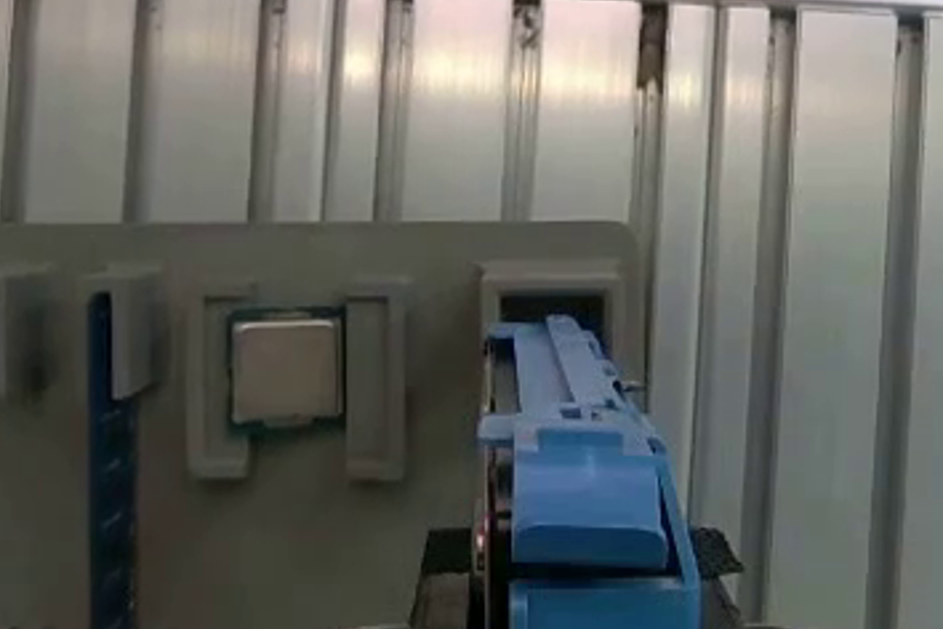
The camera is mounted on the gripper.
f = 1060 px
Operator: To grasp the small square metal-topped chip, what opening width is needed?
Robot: 3.1 centimetres
